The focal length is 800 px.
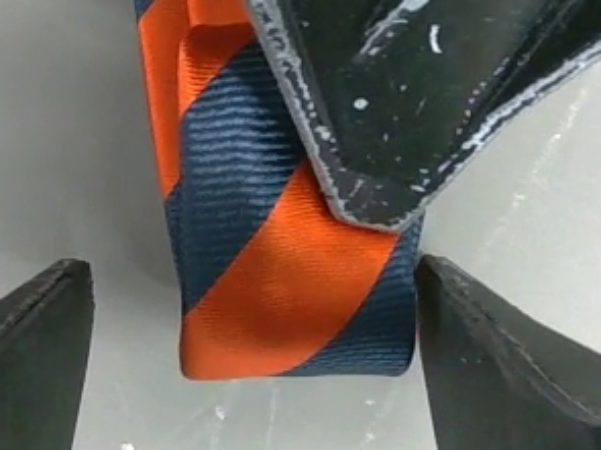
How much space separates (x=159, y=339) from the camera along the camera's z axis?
0.525ft

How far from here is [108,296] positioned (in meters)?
0.16

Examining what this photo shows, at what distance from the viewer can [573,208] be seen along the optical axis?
0.493ft

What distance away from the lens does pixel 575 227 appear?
0.15 m

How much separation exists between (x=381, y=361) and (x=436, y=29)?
0.211ft

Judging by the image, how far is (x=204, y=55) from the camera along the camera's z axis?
11.4 centimetres

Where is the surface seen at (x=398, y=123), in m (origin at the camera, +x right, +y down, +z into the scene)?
(0.013, -0.013, 0.104)

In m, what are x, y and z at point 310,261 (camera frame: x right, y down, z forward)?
(0.001, 0.006, 0.124)

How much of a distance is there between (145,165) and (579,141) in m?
0.08

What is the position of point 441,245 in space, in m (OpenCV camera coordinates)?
(0.026, 0.004, 0.153)

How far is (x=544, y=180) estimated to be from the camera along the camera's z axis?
149mm

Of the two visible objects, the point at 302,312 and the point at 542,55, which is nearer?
the point at 542,55

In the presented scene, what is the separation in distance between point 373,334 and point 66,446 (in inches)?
2.15

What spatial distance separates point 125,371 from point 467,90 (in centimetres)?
9.6

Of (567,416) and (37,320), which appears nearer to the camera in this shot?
(567,416)

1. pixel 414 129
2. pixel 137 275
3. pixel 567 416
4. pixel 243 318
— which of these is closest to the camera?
pixel 567 416

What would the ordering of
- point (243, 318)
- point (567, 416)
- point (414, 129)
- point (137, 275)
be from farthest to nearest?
point (137, 275) > point (243, 318) > point (414, 129) > point (567, 416)

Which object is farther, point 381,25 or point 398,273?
point 398,273

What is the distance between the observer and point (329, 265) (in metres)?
0.12

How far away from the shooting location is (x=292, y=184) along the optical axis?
0.389ft

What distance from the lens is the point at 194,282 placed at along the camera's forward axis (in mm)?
124

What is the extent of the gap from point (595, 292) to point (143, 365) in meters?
0.09
